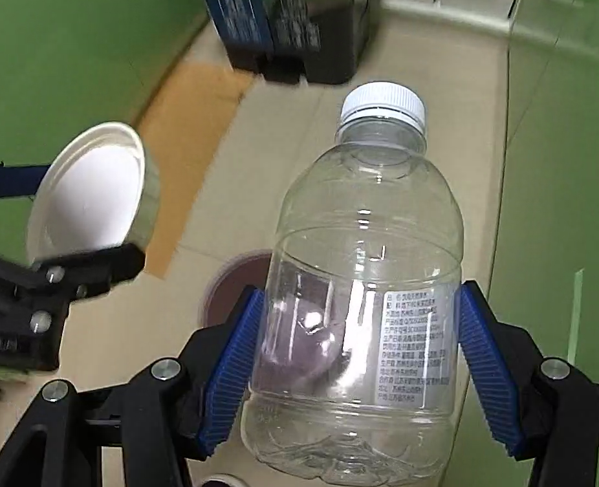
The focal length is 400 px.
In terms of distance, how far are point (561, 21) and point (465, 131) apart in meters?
0.417

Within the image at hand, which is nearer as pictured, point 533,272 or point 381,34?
point 533,272

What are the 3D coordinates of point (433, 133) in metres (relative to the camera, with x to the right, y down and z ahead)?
(0.311, -0.254, 0.864)

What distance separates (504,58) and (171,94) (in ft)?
3.138

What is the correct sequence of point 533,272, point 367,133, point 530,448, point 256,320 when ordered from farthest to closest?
1. point 533,272
2. point 367,133
3. point 256,320
4. point 530,448

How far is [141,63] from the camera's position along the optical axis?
92.9cm

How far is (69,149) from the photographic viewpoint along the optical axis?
0.203 meters

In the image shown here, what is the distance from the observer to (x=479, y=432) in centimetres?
49.5

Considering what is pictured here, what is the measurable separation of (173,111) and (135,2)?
1.049 ft

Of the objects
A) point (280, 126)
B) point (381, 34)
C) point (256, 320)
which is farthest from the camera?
point (381, 34)

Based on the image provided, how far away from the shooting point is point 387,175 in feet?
0.388

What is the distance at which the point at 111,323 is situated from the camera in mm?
814

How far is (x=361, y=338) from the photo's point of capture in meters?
0.103

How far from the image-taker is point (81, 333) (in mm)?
816

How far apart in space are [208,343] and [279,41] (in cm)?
91.0

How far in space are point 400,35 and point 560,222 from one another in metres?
0.844

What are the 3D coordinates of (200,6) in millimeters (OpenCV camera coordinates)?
(-335, -723, 1060)

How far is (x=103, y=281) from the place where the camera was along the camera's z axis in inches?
5.65

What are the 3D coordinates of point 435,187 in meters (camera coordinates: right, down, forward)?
(0.042, -0.017, 0.118)

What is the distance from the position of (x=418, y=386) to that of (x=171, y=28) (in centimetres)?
116.8

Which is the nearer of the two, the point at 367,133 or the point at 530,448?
the point at 530,448

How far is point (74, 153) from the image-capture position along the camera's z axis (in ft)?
0.672

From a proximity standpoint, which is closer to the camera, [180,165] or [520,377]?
[520,377]
